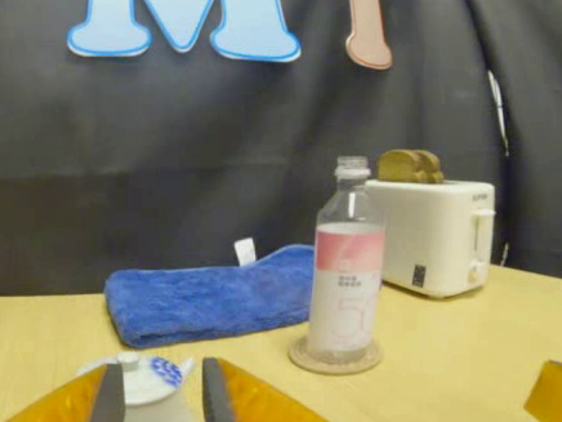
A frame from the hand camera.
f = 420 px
I need to know which of the point at [284, 382] and the point at [168, 272] is farther from the camera. Reply in plain English.
Of the point at [284, 382] and the point at [168, 272], the camera is farther from the point at [168, 272].
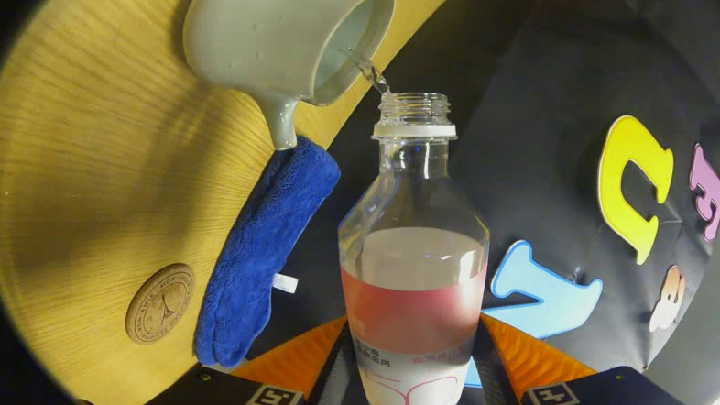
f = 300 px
I need to know which of the point at [479, 93] and the point at [365, 271] is farther from the camera. Reply in plain English.
Of the point at [479, 93] and the point at [365, 271], the camera is farther from the point at [479, 93].
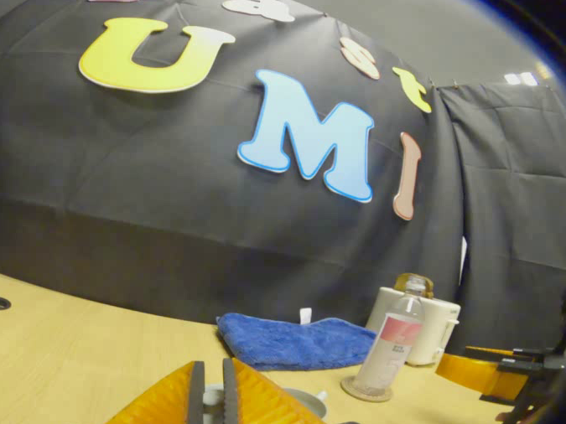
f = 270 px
I need to know which of the point at [203, 232] and the point at [181, 404] is farther from the camera. Reply in plain English.
Of the point at [203, 232] and the point at [181, 404], the camera is farther from the point at [203, 232].
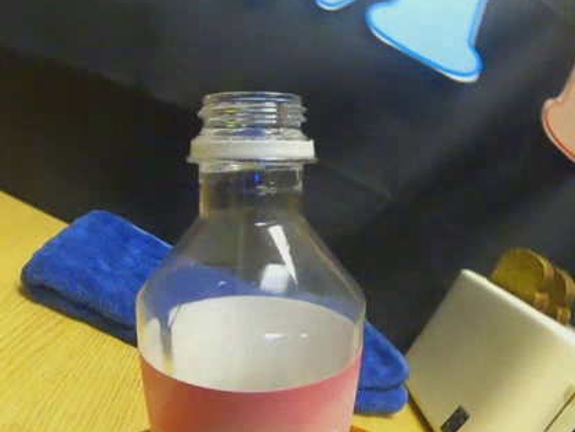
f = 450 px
I need to know which of the point at [487, 54] and the point at [281, 261] is farther from the camera. Reply in plain English.
Of the point at [487, 54] and the point at [281, 261], the camera is farther from the point at [487, 54].
